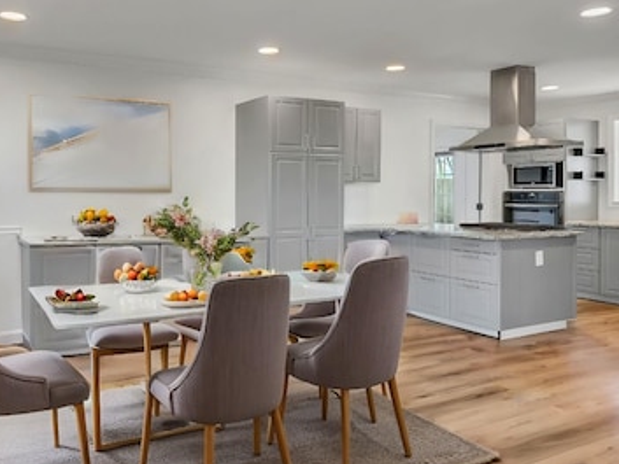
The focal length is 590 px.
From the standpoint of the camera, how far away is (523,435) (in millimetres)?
3221

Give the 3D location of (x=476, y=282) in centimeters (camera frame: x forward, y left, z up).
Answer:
(536, -143, -43)

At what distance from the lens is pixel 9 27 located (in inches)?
152

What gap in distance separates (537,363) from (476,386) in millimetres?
815

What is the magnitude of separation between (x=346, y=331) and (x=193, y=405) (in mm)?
740

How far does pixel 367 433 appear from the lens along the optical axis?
3133 mm

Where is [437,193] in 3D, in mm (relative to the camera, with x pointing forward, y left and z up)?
(7866, -1638, 520)

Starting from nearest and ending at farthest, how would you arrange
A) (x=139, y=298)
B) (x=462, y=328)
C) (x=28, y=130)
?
(x=139, y=298) < (x=28, y=130) < (x=462, y=328)

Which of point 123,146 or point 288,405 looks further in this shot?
point 123,146

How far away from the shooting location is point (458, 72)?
5879mm

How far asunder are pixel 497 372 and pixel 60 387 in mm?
3030

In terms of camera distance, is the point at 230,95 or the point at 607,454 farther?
the point at 230,95

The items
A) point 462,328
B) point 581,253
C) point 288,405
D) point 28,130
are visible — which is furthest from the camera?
point 581,253

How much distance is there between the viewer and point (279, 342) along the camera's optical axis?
2.30 meters

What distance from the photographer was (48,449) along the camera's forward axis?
2.77 meters

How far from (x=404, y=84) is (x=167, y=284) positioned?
14.0 ft

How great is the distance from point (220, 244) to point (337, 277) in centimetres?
87

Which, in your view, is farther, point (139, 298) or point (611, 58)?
point (611, 58)

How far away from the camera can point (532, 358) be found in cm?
468

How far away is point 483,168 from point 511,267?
8.76 feet

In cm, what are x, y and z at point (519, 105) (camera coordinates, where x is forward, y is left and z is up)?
(563, -193, 118)

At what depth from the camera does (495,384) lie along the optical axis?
13.2 ft

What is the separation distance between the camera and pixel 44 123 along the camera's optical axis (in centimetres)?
464
